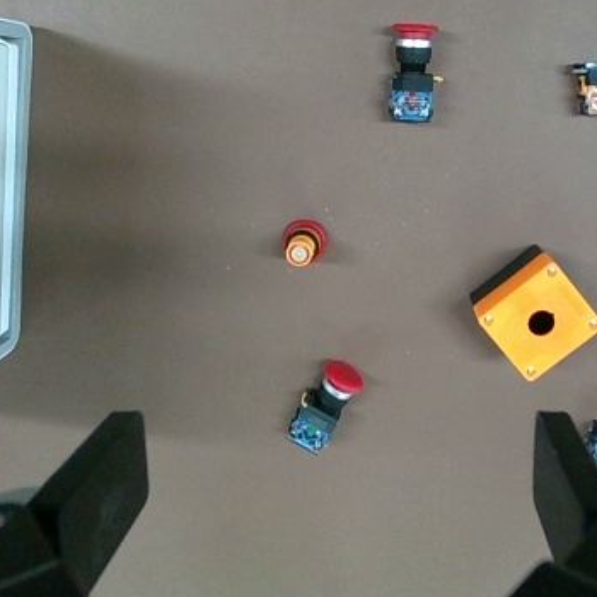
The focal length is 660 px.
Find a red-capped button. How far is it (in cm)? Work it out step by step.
Position in the image: (343, 376)
Edge pixels: (326, 366), (361, 389)
Apparent size = √((361 − 326)² + (389 − 366)²) = 42 px
Real size ≈ 3.7 cm
Distance = focal length × real size / apparent size = 660 × 3.7 / 42 = 58.1 cm
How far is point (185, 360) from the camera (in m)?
0.599
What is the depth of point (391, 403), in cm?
61.0
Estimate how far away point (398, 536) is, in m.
0.636
